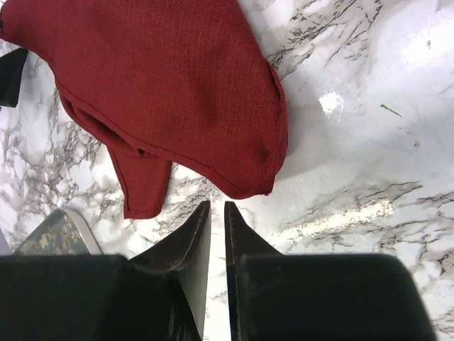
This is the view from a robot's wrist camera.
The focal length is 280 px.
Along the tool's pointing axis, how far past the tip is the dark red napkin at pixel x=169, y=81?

Approx. 10.9 centimetres.

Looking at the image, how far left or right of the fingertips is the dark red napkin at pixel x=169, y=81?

Left 3.9 centimetres.

